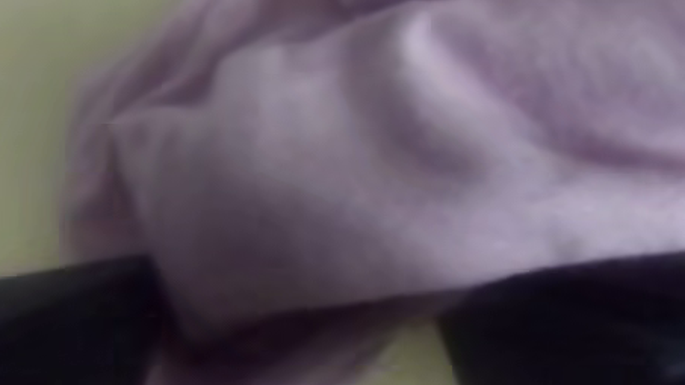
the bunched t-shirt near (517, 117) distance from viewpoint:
84 millimetres
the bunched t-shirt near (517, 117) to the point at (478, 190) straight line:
15 millimetres
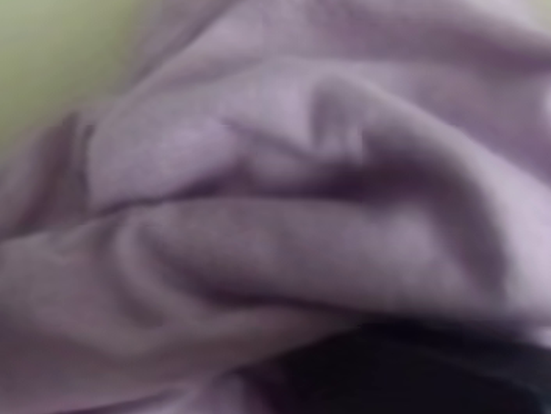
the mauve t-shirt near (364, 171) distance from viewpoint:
88 millimetres
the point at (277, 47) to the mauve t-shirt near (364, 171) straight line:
40 millimetres
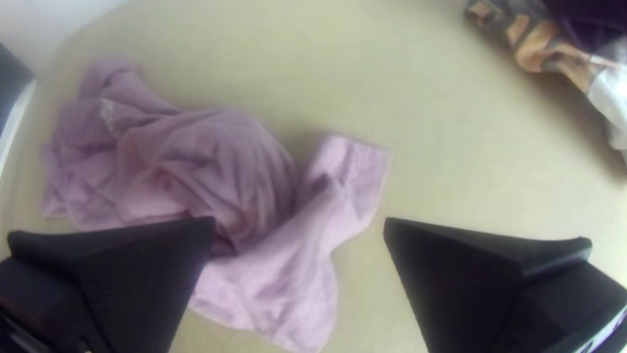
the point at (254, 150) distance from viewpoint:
131 millimetres
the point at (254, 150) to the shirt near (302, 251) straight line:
53 millimetres
